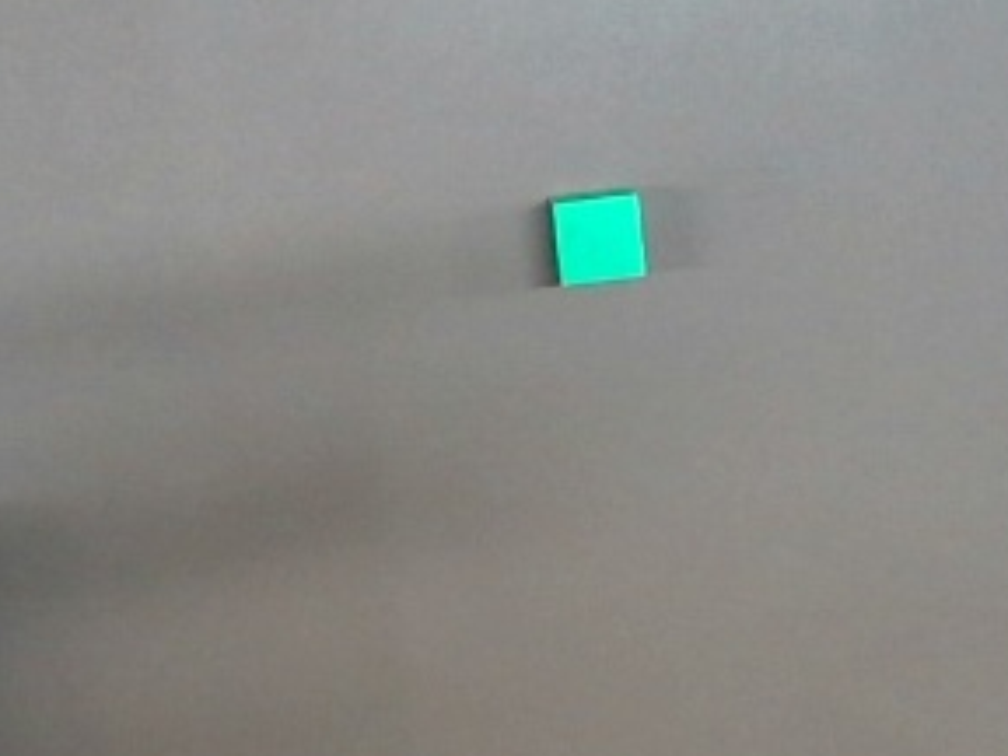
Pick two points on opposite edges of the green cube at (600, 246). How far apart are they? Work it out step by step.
True size ≈ 3.7 cm
Edges: (595, 193), (604, 281)
Apparent size = √((604 − 595)² + (281 − 193)²) = 88 px
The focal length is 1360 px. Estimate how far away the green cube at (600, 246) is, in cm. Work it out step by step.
Distance = focal length × true size ÷ apparent size = 1360 × 3.7 ÷ 88 = 57.2 cm
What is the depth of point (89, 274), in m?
0.61
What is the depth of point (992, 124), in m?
0.58
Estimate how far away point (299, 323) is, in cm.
61.1
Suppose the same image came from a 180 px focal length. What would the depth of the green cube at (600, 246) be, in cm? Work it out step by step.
Distance = focal length × true size ÷ apparent size = 180 × 3.7 ÷ 88 = 7.6 cm
